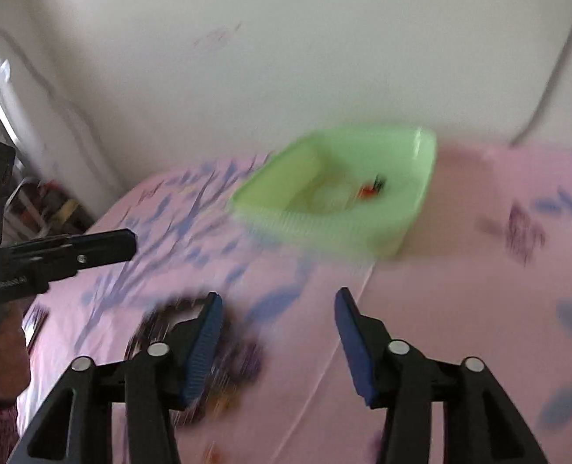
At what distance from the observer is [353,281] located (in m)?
0.21

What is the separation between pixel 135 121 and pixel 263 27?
0.38m

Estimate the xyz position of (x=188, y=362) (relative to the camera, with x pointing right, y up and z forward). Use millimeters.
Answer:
(-30, -40, 72)

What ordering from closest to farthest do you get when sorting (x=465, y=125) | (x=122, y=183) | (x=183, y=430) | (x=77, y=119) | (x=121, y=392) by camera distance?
(x=121, y=392)
(x=183, y=430)
(x=465, y=125)
(x=77, y=119)
(x=122, y=183)

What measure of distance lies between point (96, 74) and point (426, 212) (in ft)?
2.23

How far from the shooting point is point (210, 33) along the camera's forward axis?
290 millimetres

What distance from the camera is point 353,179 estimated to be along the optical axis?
12.16 inches

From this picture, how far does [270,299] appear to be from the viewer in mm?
222

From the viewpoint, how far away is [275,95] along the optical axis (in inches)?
13.30

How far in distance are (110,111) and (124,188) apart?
0.27 metres

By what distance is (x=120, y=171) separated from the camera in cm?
66.5

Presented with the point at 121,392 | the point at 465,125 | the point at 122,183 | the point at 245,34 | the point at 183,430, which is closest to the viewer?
the point at 121,392

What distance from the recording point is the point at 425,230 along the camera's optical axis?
21.9 cm

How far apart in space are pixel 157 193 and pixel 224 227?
10.83 inches

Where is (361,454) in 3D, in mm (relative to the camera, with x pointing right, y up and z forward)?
(45, -128, 111)

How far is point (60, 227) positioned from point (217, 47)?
2.225 feet

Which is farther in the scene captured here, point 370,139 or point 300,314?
point 370,139

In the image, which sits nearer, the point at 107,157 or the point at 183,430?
the point at 183,430

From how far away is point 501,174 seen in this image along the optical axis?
0.742ft

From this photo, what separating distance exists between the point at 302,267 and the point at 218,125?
307 millimetres

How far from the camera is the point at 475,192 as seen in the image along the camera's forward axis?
227 mm

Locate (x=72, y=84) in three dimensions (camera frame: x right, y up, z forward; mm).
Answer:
(-565, 397, 466)

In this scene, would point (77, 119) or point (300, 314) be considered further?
point (77, 119)
